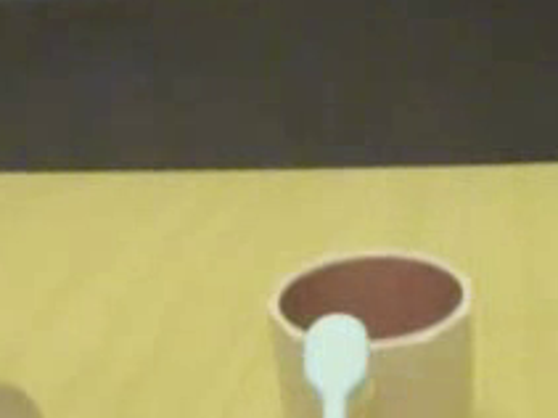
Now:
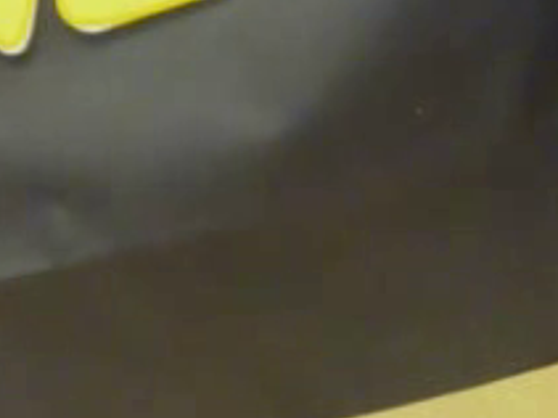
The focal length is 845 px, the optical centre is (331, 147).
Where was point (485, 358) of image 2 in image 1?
out of view
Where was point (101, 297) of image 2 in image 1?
[383, 15]
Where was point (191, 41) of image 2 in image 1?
out of view
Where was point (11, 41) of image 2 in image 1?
out of view
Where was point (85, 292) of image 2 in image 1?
[369, 7]
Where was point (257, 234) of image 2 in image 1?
out of view
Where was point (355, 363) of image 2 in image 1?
out of view
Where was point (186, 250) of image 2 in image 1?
out of view
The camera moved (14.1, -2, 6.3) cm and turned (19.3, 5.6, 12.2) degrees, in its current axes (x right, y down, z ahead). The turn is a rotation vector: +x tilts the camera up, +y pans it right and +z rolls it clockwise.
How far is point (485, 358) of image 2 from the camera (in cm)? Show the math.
In image 1: out of view, so can't triangulate
Estimated depth ≈ 57.0 cm
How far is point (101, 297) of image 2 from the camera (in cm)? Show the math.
In image 1: (383, 15)
Lens distortion: too large to triangulate
Estimated depth ≈ 58.7 cm
